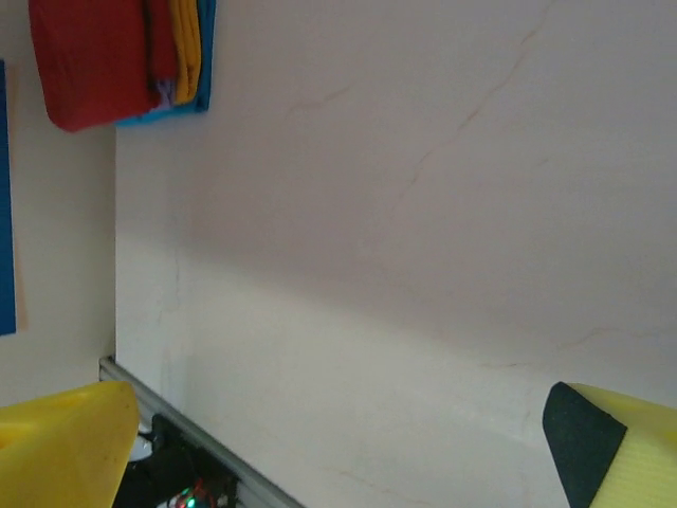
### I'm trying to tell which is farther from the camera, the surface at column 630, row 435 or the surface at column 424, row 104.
the surface at column 424, row 104

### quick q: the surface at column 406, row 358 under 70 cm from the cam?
yep

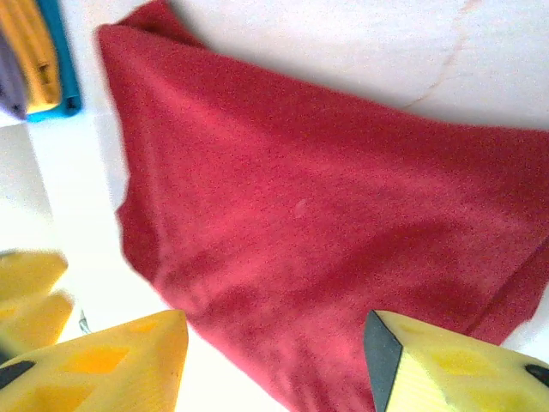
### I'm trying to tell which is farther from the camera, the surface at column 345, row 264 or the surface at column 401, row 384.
the surface at column 345, row 264

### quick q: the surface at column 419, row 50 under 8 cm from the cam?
nope

